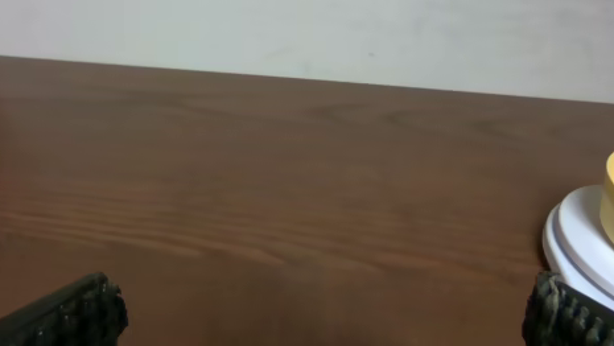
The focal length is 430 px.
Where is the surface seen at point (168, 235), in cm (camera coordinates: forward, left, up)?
(34.5, 10.8, -4.9)

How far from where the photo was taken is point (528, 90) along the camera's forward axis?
0.589 metres

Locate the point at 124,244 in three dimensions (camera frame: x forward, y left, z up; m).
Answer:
(0.336, 0.138, -0.054)

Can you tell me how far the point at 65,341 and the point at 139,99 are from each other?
19.79 inches

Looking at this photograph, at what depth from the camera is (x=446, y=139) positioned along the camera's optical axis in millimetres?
475

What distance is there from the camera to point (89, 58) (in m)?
0.634

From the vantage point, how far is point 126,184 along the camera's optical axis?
39.6cm

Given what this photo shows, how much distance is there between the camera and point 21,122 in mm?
485

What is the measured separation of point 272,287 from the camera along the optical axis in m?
0.305

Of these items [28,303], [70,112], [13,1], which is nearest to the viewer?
[28,303]

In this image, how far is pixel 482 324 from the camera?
28.1 cm

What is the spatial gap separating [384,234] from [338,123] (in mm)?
187

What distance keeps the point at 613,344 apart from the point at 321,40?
1.809 feet

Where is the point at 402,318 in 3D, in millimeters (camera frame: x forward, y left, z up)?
(284, -63, -96)

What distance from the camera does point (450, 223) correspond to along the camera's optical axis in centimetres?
36.1

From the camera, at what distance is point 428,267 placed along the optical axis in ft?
1.052

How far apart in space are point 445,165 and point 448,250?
0.123 m

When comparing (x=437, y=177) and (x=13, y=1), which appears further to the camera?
(x=13, y=1)

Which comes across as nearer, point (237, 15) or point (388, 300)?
point (388, 300)

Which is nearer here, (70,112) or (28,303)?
(28,303)

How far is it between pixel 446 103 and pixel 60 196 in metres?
0.445

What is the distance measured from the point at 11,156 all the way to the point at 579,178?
0.562 meters

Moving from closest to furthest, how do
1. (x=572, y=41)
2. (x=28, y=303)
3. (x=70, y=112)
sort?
(x=28, y=303), (x=70, y=112), (x=572, y=41)
